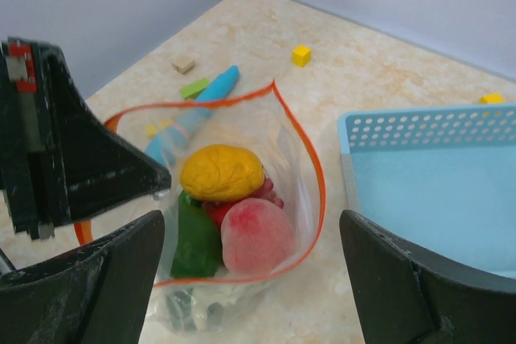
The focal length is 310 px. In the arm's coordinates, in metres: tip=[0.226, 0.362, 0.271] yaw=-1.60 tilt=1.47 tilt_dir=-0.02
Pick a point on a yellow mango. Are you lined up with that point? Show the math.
Yellow mango: pixel (223, 172)
Where the gripper would land if lowered vertically: (273, 315)
Gap right in the picture ~ -0.038 m
Gap up in the picture ~ 0.099 m
Picture right, in the arm's axes = (cos(yaw), sin(yaw)) = (cos(-1.60), sin(-1.60)) = (-0.029, -1.000)
Picture up, in the arm's axes = (-sin(yaw), cos(yaw)) = (1.000, -0.029)
Move = gap right * picture right + gap up * picture up = -0.038 * (-0.029, -1.000) + 0.099 * (1.000, -0.029) = (0.100, 0.035) m
Target = tip + move = (0.226, 0.362) + (0.100, 0.035) = (0.326, 0.397) m
Length of the move = sqrt(0.100**2 + 0.035**2) = 0.106 m
Lined up (within 0.02 m)? 0.106 >= 0.02, so no
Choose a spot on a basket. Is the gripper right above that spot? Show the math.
Basket: pixel (453, 170)
Where the gripper would land if lowered vertically: (273, 315)
Gap right in the picture ~ 0.259 m
Gap up in the picture ~ 0.182 m
Picture right, in the arm's axes = (cos(yaw), sin(yaw)) = (cos(-1.60), sin(-1.60)) = (-0.029, -1.000)
Picture up, in the arm's axes = (-sin(yaw), cos(yaw)) = (1.000, -0.029)
Move = gap right * picture right + gap up * picture up = 0.259 * (-0.029, -1.000) + 0.182 * (1.000, -0.029) = (0.174, -0.264) m
Target = tip + move = (0.226, 0.362) + (0.174, -0.264) = (0.400, 0.098) m
Length of the move = sqrt(0.174**2 + (-0.264)**2) = 0.316 m
Lined up (within 0.02 m)? 0.316 >= 0.02, so no
